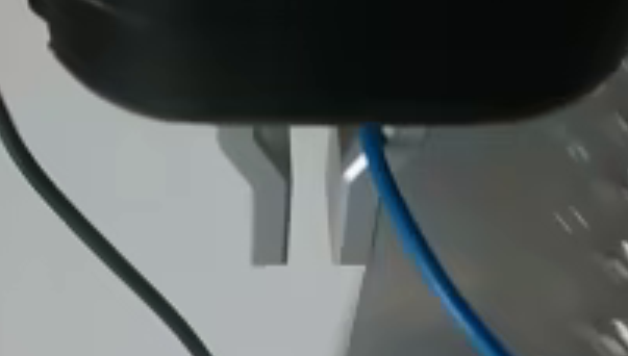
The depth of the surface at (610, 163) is 24.6 centimeters.
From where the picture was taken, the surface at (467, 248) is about 24.1 centimeters away.
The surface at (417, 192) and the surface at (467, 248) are 2.0 centimeters apart.
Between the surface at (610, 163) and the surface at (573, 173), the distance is 0.9 centimeters.
